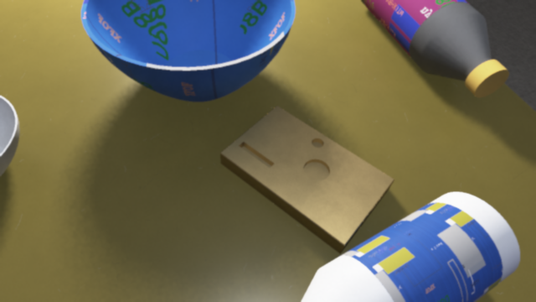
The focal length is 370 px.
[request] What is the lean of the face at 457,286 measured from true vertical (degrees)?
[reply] 52
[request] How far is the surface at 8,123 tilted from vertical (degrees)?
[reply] 34
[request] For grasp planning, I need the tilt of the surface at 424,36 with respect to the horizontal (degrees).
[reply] 72
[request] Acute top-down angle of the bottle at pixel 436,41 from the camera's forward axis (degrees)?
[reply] 23
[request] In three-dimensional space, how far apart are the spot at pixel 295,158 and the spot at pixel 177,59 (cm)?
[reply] 16.2
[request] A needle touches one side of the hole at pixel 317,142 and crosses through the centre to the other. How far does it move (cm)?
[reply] 0.9
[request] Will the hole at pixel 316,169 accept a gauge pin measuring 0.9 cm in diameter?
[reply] yes
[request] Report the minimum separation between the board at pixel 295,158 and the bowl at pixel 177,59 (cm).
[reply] 2.9
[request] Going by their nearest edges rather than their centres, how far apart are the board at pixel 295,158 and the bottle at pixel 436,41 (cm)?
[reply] 11.5
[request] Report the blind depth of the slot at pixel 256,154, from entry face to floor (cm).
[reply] 0.6
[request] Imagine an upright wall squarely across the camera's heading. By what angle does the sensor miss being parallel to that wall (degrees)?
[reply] 52
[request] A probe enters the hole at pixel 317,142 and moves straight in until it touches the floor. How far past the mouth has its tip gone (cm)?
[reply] 0.5
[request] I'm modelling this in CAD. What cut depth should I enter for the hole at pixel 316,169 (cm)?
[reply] 0.4
